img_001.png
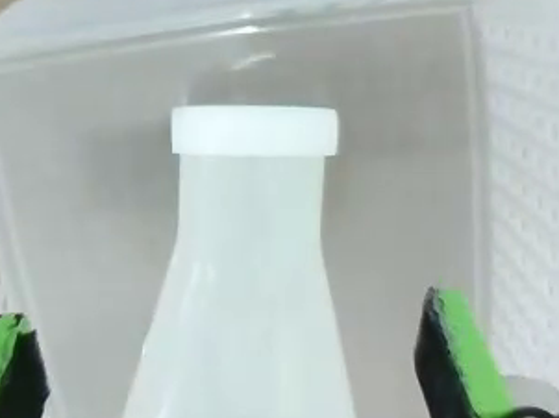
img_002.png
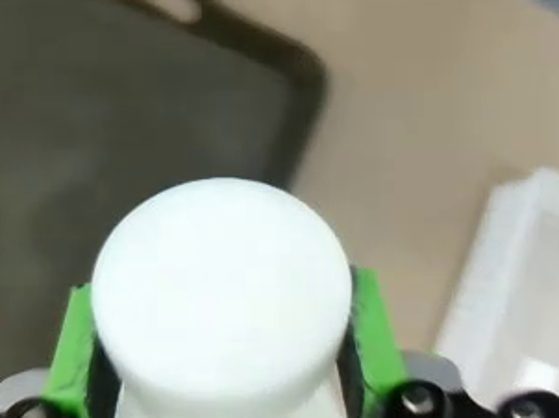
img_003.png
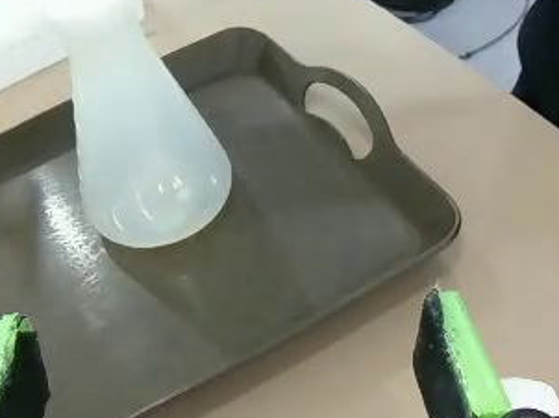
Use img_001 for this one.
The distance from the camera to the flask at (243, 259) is 0.199 m.
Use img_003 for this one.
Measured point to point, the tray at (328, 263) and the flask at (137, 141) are 0.139 m apart.
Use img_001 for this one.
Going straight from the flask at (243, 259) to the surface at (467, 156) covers 0.098 m.
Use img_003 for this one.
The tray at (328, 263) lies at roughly 0.418 m from the camera.
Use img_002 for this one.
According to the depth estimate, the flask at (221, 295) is 0.129 m from the camera.
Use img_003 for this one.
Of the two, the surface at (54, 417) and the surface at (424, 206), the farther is the surface at (424, 206).
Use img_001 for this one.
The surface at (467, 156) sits 0.243 m from the camera.
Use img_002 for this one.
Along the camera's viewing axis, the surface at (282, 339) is 0.126 m out.
